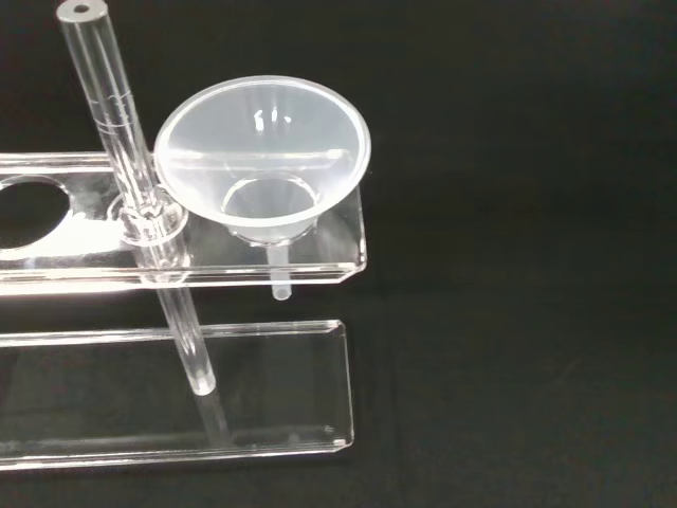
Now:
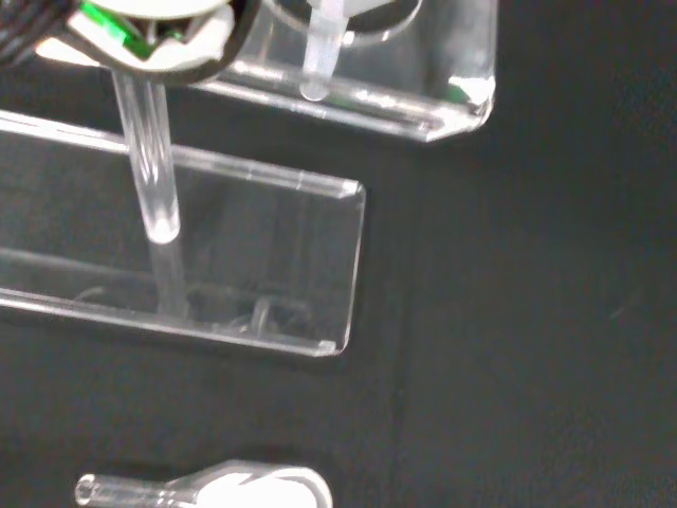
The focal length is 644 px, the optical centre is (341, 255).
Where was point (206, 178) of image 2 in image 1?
[228, 341]
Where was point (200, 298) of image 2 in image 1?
[240, 429]
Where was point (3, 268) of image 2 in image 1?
[98, 440]
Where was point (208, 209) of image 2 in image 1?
[234, 363]
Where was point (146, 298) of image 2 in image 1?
[201, 438]
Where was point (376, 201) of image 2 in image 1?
[354, 329]
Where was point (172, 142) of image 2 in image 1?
[200, 323]
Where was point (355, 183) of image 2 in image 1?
[335, 320]
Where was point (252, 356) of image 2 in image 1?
[285, 463]
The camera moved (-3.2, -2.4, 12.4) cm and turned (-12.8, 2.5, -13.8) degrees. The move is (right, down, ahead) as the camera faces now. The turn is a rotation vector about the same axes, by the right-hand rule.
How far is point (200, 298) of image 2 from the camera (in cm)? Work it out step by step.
In image 1: (240, 429)
Lens distortion: small
Without the rotation = (240, 429) rotated by (12.8, -2.5, 13.8) degrees = (194, 252)
Parallax in y = 252 − 298 = -46 px
Pixels from centre = 252 − 255 = -3 px
Depth = (focal length × move down − pixels from centre × move ahead) ÷ parallax = (644 × (-2.4) − (-3) × 12.4) ÷ (-46) = (-1545.6 − (-37.2)) ÷ (-46) = -1508.4 ÷ (-46) = 32.8 cm
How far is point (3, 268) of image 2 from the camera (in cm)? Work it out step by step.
In image 1: (98, 440)
Lens distortion: small
Without the rotation = (98, 440) rotated by (12.8, -2.5, 13.8) degrees = (53, 229)
Parallax in x = 53 − 3 = 50 px
Pixels from centre = 53 − 341 = -288 px
Depth = (focal length × move right − pixels from centre × move ahead) ÷ parallax = (644 × (-3.2) − (-288) × 12.4) ÷ 50 = (-2060.8 − (-3571.2)) ÷ 50 = 1510.4 ÷ 50 = 30.2 cm
